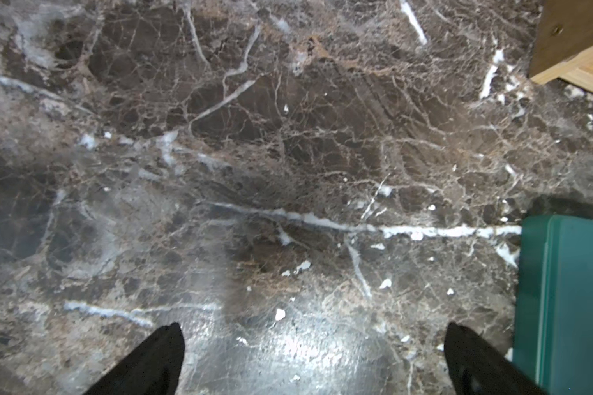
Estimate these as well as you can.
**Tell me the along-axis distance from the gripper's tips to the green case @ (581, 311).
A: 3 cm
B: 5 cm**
B

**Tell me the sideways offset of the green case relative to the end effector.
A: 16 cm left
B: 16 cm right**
B

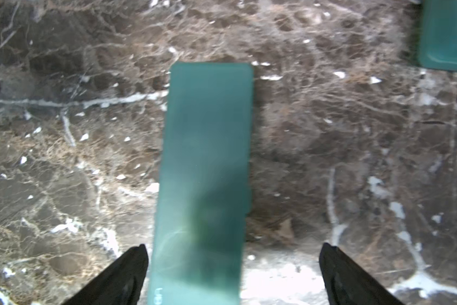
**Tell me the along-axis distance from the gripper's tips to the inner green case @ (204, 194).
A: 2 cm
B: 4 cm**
B

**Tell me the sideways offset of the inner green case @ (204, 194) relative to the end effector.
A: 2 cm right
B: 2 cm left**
B

